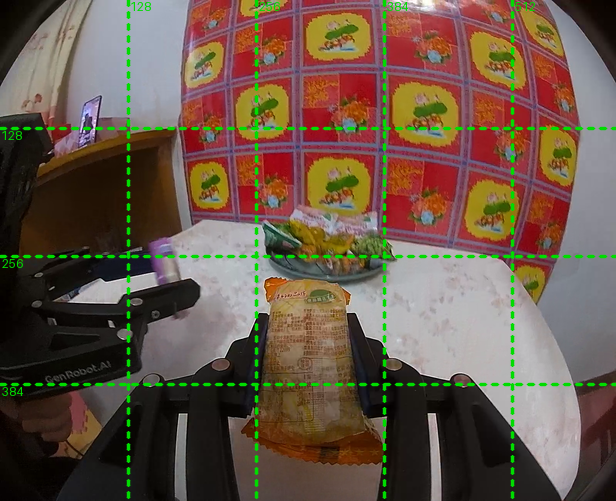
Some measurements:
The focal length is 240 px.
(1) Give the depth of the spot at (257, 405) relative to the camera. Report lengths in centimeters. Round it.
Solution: 8 centimetres
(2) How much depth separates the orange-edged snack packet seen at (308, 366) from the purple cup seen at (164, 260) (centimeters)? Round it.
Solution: 6 centimetres
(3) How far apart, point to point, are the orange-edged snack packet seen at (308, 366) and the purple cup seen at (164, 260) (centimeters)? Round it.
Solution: 12 centimetres
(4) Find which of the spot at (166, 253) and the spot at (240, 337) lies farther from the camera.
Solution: the spot at (240, 337)
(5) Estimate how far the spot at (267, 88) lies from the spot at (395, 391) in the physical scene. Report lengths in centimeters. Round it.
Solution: 47 centimetres
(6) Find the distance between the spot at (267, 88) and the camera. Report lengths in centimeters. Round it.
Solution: 35 centimetres
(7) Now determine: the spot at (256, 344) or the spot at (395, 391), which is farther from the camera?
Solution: the spot at (256, 344)
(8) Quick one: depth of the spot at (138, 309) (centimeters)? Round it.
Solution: 9 centimetres
